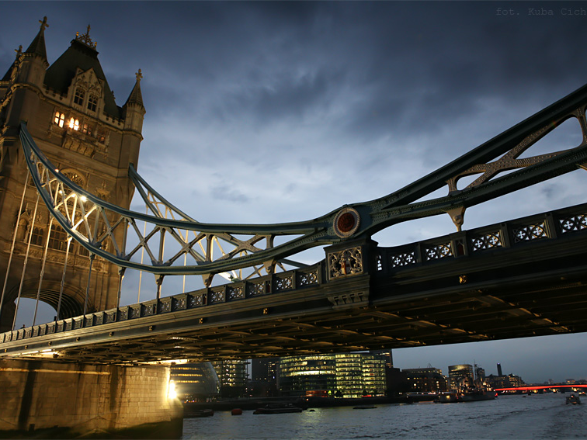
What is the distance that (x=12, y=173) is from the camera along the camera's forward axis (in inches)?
1553

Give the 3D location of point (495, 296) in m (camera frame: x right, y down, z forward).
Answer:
(5.93, 2.23, 13.53)

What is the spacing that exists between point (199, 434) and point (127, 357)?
72.2 ft

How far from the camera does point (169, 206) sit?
131 feet

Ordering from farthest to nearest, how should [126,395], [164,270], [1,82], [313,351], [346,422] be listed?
[346,422] > [1,82] > [126,395] > [313,351] > [164,270]

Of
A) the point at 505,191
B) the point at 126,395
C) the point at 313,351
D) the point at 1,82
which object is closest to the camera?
the point at 505,191

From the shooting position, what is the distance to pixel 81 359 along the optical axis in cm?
3390

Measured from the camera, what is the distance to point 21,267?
125 feet

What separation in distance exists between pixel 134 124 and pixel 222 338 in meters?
34.2

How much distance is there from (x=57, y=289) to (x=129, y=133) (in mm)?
17965

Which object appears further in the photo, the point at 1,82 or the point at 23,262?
the point at 1,82

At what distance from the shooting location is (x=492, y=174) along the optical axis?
13.9 metres

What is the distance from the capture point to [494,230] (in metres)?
12.7

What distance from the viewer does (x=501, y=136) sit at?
1382 centimetres

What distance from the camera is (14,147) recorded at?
40277mm

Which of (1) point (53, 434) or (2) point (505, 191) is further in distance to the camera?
(1) point (53, 434)

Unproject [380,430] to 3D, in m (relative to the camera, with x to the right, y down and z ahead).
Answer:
(10.21, 24.58, 53.81)

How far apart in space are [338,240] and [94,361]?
1062 inches

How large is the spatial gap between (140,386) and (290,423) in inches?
1389

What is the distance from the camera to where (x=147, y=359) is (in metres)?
34.7

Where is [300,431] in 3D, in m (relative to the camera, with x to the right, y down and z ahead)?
(0.79, 25.10, 54.69)

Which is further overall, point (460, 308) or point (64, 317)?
point (64, 317)

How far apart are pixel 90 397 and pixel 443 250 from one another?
33.0 m
